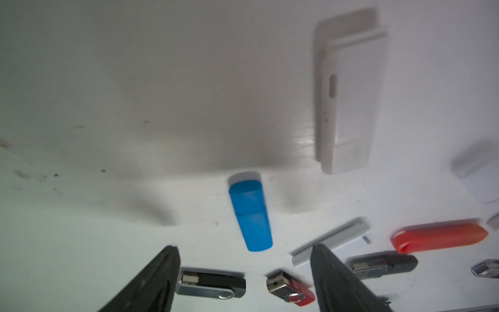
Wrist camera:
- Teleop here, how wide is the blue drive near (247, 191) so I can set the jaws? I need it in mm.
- Looks like 16 mm.
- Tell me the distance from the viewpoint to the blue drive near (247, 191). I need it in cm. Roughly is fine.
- That's 9 cm.
